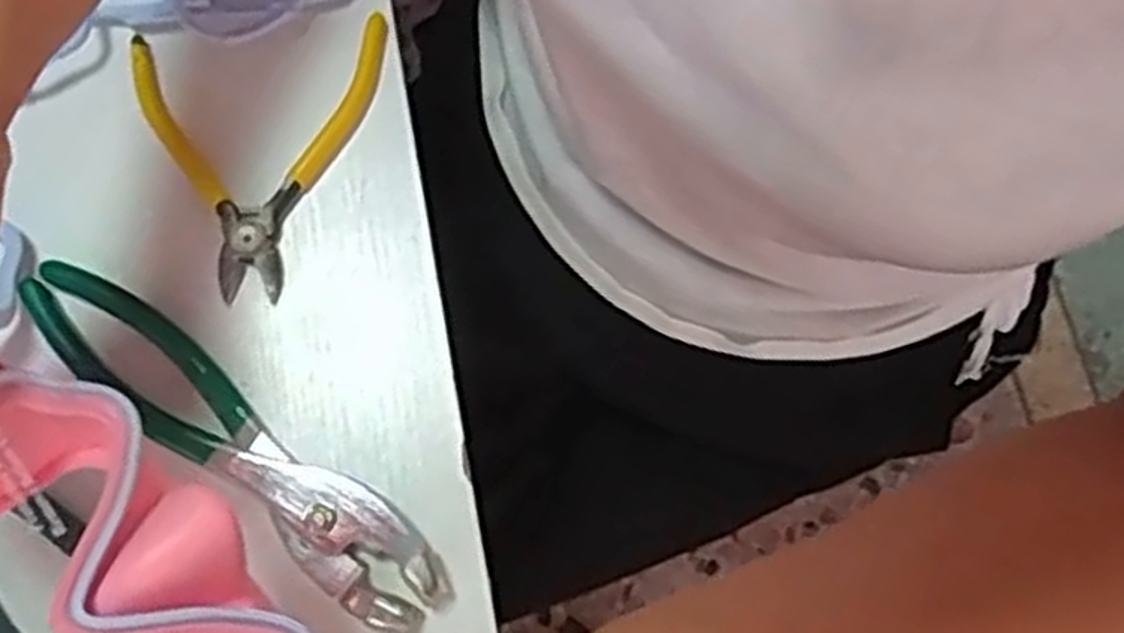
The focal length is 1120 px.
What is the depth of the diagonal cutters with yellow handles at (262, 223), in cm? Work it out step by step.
Edge pixels: (384, 14), (225, 303)
Physical size ≈ 13.4 cm
Size in the image = √((384 - 225)² + (303 - 14)²) = 330 px
Distance = focal length × physical size / size in the image = 1120 × 13.4 / 330 = 45.5 cm
